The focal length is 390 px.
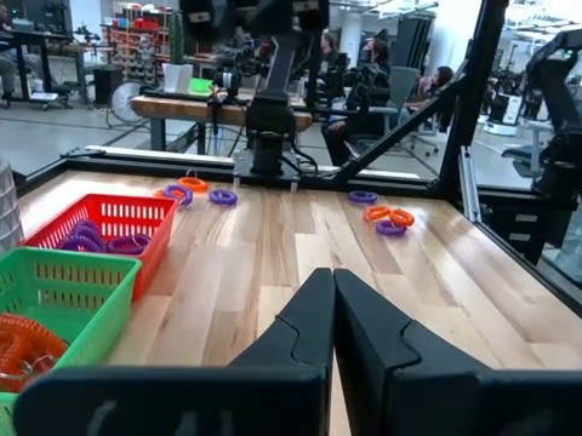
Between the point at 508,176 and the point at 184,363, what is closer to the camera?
the point at 184,363

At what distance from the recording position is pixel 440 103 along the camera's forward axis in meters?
0.73

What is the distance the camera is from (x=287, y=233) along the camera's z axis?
0.57 meters

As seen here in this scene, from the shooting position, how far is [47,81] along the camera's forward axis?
408.4 centimetres

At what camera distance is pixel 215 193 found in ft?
2.23

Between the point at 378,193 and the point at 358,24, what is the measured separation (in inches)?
122.22

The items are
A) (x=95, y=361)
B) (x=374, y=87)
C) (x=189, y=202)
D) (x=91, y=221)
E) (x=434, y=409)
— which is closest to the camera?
(x=434, y=409)

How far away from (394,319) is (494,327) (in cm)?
39.0

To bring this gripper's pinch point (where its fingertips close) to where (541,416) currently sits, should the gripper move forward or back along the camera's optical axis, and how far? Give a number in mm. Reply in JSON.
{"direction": "back", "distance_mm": 73}

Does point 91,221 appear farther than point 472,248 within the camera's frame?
No

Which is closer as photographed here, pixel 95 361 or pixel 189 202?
pixel 95 361

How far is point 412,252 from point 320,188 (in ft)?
0.87

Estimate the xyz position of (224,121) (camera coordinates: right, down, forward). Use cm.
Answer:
(-27.9, -41.0, 168.3)

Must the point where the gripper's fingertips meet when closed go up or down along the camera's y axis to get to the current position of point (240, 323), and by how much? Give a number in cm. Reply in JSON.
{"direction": "down", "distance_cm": 7.9}

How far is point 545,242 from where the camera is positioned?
2.719ft

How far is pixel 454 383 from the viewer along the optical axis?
0.139ft

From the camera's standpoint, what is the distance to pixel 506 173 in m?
3.42

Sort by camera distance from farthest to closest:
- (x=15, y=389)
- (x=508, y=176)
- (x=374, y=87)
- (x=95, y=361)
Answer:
(x=508, y=176), (x=374, y=87), (x=95, y=361), (x=15, y=389)

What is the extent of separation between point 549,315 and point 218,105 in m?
1.52

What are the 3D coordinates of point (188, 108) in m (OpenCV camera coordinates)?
(-0.461, -0.495, 1.789)

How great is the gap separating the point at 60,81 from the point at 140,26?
1479mm

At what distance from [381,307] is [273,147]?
67.6 centimetres

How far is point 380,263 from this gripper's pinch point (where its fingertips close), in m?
0.41

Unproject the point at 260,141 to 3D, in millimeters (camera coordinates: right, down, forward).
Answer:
(-57, -143, 733)

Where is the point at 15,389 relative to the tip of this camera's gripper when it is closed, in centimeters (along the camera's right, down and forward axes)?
(-19.5, 9.3, 15.1)

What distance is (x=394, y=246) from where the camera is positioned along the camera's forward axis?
1.842ft

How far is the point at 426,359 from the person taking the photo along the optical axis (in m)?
0.06
